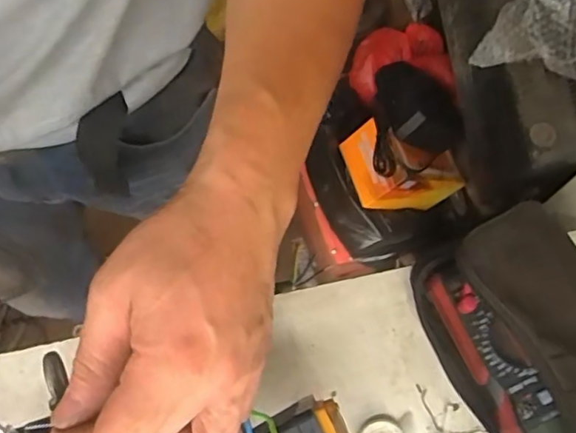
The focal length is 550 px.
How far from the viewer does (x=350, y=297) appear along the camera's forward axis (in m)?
0.475

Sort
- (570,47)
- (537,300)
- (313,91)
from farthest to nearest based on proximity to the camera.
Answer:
(570,47) > (537,300) > (313,91)

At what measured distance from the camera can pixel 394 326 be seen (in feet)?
1.530

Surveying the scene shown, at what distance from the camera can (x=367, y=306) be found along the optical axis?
0.472 meters

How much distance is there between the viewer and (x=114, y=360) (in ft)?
0.786

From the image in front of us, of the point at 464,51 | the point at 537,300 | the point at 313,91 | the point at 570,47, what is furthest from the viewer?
the point at 464,51

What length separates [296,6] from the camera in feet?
0.940

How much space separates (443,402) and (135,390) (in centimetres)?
30.8

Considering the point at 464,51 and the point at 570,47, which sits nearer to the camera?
the point at 570,47

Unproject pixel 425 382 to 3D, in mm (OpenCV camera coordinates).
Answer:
(113, 135, 455)

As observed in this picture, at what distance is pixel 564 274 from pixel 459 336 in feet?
0.307

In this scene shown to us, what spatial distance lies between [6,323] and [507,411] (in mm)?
1165

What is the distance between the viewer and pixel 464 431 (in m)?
0.443

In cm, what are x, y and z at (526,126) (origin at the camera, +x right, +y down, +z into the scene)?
(23.0, -8.7, 52.6)

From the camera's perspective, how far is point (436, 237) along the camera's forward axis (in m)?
1.005

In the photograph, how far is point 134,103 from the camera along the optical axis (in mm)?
410

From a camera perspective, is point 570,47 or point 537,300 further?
point 570,47

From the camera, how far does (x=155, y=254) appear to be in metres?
0.233

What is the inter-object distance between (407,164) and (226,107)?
474 mm

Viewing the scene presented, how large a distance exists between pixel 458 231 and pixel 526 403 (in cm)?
53.5

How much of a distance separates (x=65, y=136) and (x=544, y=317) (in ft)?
1.208

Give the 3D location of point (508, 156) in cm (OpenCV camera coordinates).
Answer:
(22.7, -6.2, 56.3)
